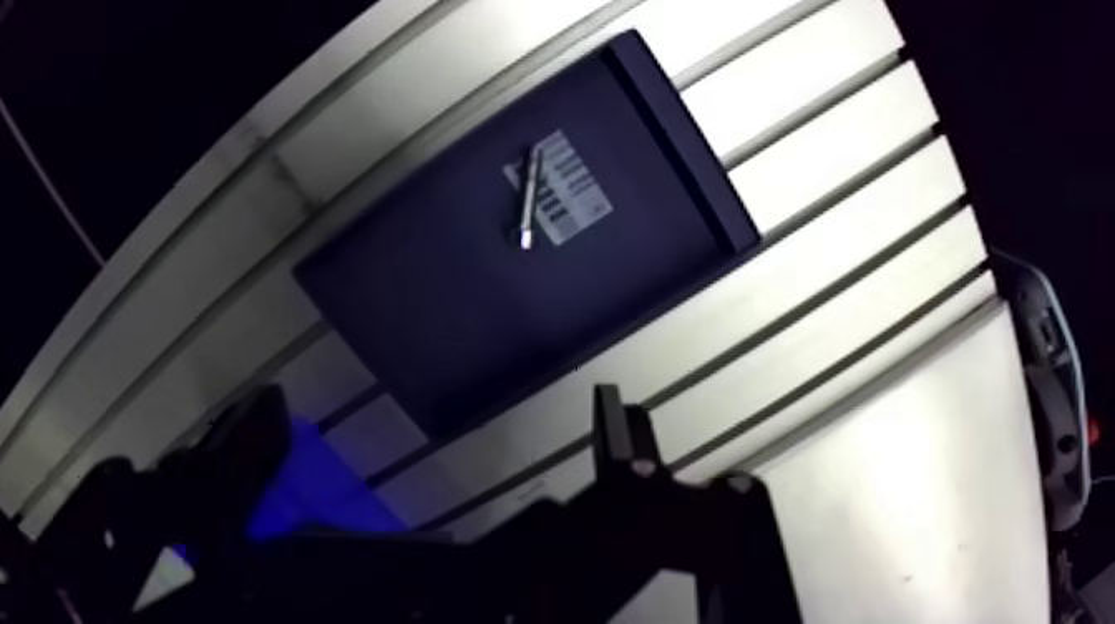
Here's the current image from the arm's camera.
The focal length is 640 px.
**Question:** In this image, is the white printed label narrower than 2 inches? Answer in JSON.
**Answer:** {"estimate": true}

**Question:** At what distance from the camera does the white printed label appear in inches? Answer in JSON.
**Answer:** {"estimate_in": 12.7}

